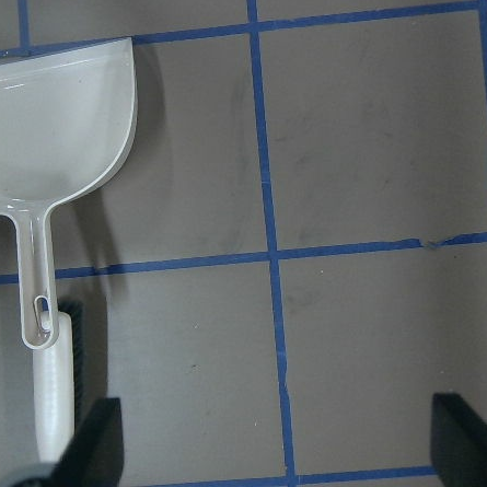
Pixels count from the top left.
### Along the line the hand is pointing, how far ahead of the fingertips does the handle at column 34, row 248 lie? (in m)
About 0.309 meters, forward only.

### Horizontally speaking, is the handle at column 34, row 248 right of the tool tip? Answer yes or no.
No.

